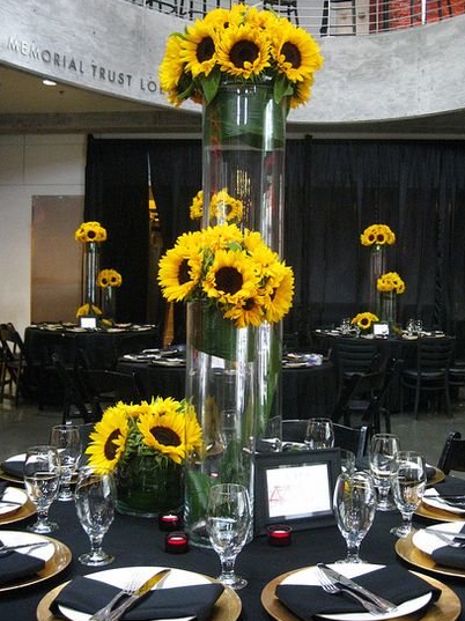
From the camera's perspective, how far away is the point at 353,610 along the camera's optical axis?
52.3 inches

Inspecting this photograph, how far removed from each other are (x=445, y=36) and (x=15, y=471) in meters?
8.91

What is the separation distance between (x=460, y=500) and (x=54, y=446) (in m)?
1.14

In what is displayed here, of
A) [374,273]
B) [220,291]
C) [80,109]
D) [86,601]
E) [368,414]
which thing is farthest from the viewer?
[80,109]

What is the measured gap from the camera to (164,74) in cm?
215

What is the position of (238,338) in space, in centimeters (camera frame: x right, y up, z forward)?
(2, -7, 182)

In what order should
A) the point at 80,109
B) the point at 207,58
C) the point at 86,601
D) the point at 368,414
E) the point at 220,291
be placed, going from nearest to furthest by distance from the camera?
1. the point at 86,601
2. the point at 220,291
3. the point at 207,58
4. the point at 368,414
5. the point at 80,109

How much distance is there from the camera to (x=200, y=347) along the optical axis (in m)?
1.83

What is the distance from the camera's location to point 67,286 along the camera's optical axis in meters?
12.4

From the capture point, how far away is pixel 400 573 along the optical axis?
147 cm

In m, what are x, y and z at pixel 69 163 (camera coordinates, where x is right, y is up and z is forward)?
(-2.68, 2.43, 12.50)

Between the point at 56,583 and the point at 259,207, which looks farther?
the point at 259,207

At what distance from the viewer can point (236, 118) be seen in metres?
2.10

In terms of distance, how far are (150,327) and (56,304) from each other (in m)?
3.26

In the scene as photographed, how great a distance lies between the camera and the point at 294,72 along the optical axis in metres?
2.09

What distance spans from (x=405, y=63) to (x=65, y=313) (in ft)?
21.4

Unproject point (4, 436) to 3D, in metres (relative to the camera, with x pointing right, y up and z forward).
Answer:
(-2.12, -1.17, 7.04)

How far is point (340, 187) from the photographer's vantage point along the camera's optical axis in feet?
41.5

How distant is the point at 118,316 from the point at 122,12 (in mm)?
5351

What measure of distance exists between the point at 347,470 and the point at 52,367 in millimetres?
7081

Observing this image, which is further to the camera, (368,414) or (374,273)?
(374,273)

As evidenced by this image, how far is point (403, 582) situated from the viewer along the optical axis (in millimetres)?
1424

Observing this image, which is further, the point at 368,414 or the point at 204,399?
the point at 368,414
